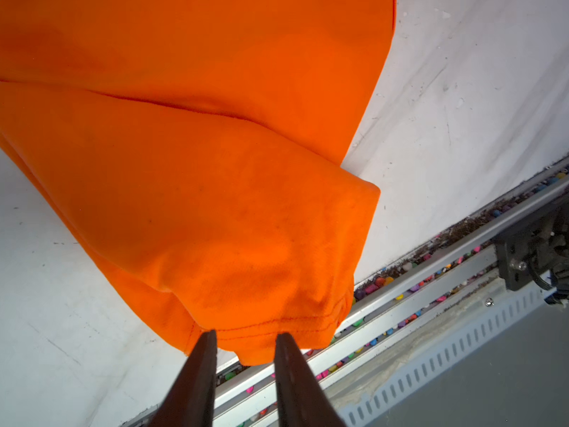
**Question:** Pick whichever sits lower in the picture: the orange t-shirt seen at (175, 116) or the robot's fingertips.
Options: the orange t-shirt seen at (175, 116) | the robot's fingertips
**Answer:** the robot's fingertips

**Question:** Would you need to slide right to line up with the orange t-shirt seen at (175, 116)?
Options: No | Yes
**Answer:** No

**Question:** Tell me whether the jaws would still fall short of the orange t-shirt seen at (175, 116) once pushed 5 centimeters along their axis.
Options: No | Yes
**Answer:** Yes

